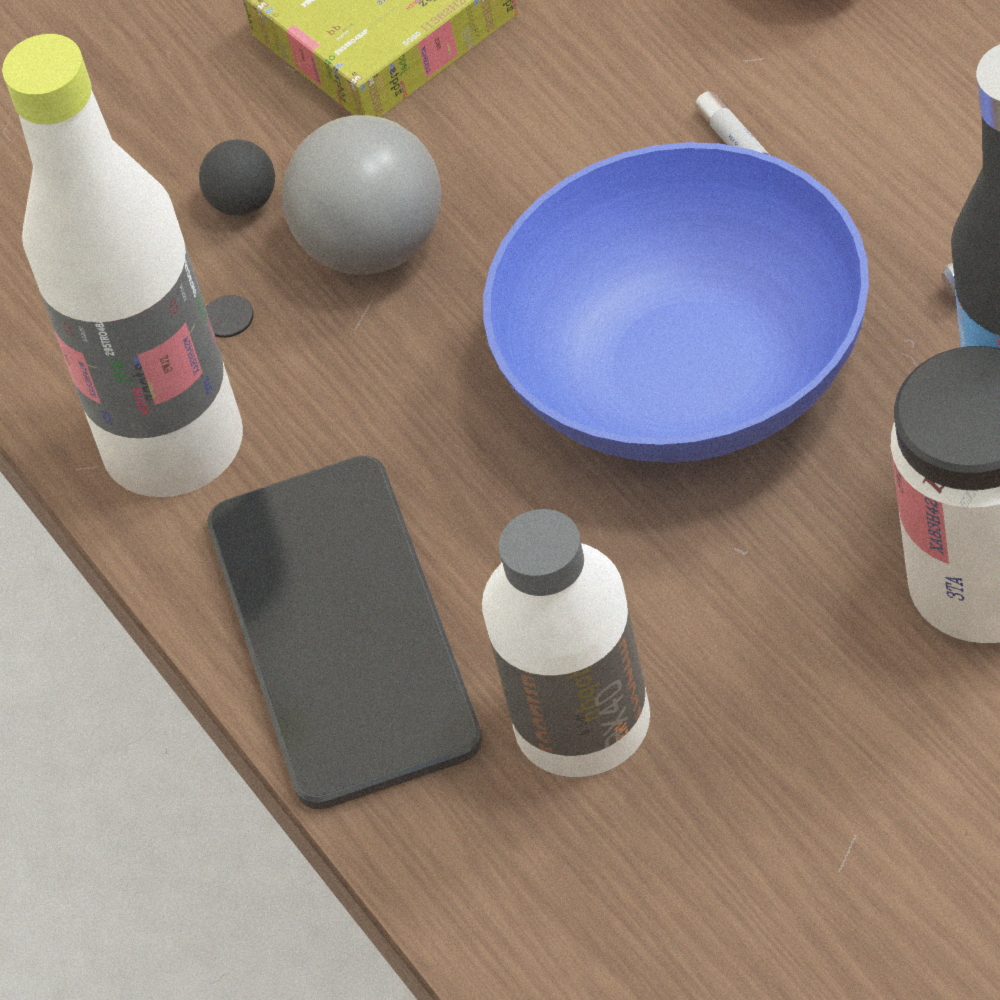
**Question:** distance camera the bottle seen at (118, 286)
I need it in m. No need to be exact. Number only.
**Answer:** 1.7

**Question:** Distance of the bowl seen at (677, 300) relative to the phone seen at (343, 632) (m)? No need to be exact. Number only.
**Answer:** 0.2

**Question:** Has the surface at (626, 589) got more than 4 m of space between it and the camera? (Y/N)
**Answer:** N

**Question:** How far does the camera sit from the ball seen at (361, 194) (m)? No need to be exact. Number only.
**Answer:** 1.8

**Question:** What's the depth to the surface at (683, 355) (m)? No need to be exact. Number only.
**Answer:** 1.8

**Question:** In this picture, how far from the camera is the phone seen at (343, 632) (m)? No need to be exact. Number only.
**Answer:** 1.7

